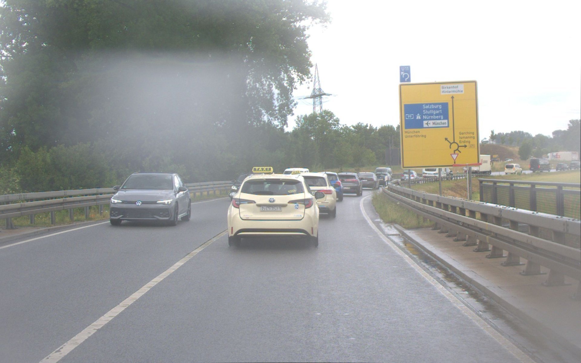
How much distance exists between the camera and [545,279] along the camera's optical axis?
13.5 metres

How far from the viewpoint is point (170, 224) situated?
1133 inches

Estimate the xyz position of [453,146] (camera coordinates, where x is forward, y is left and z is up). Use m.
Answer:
(54.21, -8.63, 1.62)

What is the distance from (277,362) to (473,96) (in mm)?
46967

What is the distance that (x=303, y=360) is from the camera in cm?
837

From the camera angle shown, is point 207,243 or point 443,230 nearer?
point 207,243

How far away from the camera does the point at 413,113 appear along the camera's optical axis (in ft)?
178

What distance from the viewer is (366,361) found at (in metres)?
8.44

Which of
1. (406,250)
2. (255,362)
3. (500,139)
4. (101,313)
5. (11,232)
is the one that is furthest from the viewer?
(500,139)

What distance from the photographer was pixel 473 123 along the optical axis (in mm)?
54061

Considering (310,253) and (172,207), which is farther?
(172,207)

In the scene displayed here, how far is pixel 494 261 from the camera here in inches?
642

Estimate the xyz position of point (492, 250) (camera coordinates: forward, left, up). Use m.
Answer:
(17.69, -3.49, -1.23)

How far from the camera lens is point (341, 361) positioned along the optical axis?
27.6ft

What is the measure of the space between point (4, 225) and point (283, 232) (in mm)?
7535

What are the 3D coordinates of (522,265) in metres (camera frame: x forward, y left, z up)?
(15.12, -3.41, -1.27)

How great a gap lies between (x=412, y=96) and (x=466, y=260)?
126ft

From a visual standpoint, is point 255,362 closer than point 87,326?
Yes

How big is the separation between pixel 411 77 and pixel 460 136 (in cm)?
397

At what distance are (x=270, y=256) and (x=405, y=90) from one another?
3690 cm

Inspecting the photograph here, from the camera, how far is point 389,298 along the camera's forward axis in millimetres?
12511

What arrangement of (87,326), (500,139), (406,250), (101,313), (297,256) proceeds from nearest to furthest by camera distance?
(87,326) → (101,313) → (297,256) → (406,250) → (500,139)

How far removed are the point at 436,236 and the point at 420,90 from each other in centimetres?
3258
